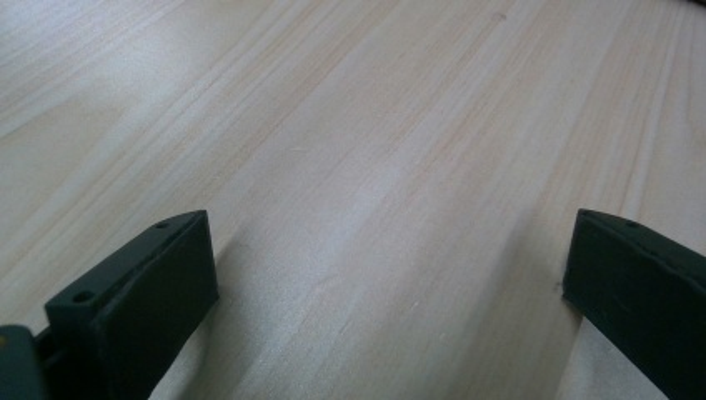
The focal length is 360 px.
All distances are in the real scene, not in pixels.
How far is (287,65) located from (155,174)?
0.195 ft

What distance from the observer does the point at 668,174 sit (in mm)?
113

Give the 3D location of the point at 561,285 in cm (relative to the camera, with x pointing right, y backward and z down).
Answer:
(5.7, -9.7, 2.3)

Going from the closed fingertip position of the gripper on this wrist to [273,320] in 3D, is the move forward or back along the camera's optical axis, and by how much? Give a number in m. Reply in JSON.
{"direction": "back", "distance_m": 0.021}

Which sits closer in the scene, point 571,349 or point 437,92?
point 571,349

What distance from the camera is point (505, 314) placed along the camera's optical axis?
0.304ft

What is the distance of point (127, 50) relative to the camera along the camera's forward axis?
0.442ft

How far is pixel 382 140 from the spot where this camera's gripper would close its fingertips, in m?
0.03

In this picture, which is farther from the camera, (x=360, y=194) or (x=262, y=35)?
(x=262, y=35)

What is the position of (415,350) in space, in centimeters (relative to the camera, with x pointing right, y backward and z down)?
(1.6, -8.9, 3.7)

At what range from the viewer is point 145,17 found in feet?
0.47

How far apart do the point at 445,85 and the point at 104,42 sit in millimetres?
130

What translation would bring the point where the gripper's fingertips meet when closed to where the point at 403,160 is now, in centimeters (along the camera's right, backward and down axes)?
(0.6, -0.1, -1.9)

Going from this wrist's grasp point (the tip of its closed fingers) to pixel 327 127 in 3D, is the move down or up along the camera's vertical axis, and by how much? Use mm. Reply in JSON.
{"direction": "up", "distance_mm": 30}

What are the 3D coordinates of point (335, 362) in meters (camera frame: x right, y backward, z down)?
(-0.004, -0.087, 0.040)

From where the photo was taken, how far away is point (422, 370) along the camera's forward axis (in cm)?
8.7

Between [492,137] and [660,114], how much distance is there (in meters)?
0.06

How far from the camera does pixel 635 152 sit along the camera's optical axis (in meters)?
0.12

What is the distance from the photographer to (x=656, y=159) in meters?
0.12

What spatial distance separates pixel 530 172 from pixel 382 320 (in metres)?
0.07

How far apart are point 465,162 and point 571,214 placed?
3.4 centimetres

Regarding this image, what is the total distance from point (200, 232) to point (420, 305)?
57 millimetres

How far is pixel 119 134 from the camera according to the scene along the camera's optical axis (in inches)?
4.62

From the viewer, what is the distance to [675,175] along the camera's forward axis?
0.369 feet

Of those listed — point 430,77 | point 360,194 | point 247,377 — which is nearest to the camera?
point 247,377

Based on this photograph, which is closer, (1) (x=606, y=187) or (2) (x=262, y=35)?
(1) (x=606, y=187)

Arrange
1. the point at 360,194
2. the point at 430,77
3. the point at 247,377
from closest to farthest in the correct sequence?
the point at 247,377
the point at 360,194
the point at 430,77
